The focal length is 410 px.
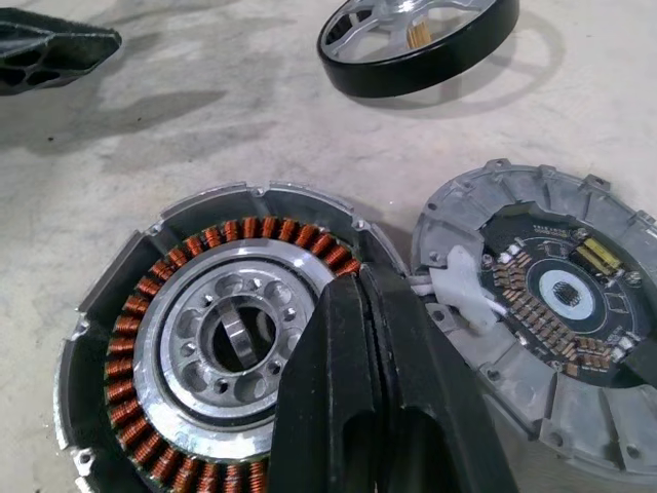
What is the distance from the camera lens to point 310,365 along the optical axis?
6.5 centimetres

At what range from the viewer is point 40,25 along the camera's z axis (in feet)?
0.427

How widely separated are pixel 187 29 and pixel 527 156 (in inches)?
8.15

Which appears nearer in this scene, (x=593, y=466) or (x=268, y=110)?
(x=593, y=466)

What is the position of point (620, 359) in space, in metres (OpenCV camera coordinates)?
(0.078, 0.030, 0.104)

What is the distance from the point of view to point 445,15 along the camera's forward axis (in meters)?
0.213

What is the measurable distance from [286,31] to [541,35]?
13.4 centimetres

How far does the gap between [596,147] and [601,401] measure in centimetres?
11.1

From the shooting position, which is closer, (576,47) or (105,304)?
(105,304)

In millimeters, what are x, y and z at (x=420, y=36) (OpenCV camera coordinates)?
(42, -91, 175)

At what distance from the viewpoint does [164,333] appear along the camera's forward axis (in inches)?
4.42

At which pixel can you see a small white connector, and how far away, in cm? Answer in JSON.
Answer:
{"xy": [463, 288], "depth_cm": 10.3}

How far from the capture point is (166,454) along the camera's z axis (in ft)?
0.333

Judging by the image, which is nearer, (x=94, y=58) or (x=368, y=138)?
(x=94, y=58)

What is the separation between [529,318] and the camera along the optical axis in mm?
106

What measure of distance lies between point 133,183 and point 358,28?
13.4 cm

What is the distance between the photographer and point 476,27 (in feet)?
0.488

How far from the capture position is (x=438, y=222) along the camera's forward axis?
0.385 ft
